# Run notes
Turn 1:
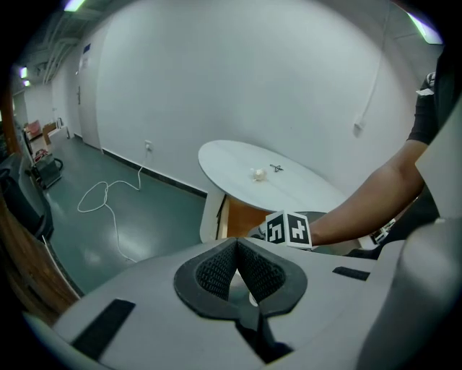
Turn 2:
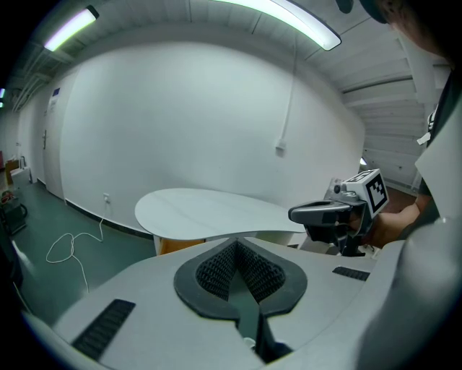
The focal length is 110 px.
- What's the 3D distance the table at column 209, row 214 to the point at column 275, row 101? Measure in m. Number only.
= 1.160
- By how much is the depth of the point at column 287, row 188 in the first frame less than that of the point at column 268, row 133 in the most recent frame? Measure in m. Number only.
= 0.532
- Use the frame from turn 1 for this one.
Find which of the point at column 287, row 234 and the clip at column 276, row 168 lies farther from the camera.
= clip at column 276, row 168
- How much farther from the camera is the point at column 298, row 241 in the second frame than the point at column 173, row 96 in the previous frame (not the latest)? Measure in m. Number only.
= 0.773
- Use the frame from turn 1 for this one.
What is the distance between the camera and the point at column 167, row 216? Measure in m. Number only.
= 0.958
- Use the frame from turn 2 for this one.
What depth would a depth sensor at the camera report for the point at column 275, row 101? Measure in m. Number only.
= 0.887
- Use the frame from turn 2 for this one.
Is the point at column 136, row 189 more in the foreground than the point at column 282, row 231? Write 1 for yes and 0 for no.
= 0
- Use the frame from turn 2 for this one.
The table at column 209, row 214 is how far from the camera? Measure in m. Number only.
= 0.610
